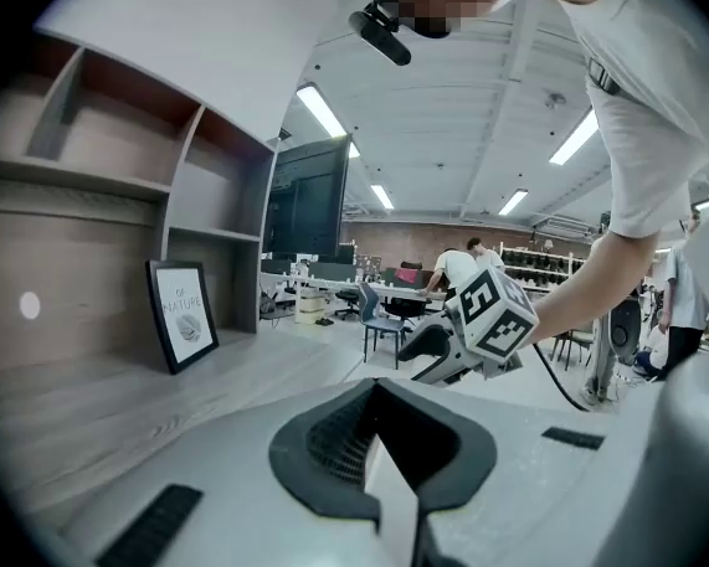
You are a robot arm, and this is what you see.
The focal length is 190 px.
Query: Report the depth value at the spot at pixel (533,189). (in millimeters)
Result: From the lens, the spot at pixel (533,189) is about 2605 millimeters away.
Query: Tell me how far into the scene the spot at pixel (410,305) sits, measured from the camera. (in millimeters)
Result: The distance from the camera to the spot at pixel (410,305) is 2674 millimeters.
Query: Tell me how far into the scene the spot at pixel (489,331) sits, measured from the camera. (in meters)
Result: The z-distance from the camera to the spot at pixel (489,331) is 0.180 meters.
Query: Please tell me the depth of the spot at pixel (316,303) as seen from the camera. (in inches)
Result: The z-distance from the camera to the spot at pixel (316,303) is 132.2 inches.
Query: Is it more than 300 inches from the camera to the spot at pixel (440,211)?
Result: No
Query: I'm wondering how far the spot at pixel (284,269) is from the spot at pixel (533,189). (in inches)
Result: Measured point to point, the spot at pixel (533,189) and the spot at pixel (284,269) are 202.4 inches apart.
